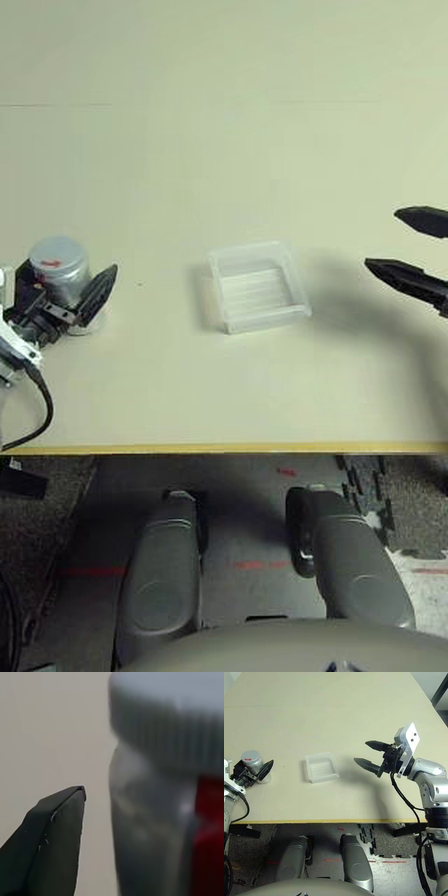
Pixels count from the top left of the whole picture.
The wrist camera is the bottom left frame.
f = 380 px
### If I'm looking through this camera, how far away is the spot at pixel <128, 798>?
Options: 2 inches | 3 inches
3 inches

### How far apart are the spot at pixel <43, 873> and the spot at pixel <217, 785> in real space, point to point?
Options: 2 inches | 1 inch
2 inches

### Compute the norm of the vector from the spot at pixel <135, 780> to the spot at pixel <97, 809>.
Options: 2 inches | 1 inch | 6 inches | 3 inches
6 inches

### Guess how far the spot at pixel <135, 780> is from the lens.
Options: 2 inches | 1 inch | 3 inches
3 inches

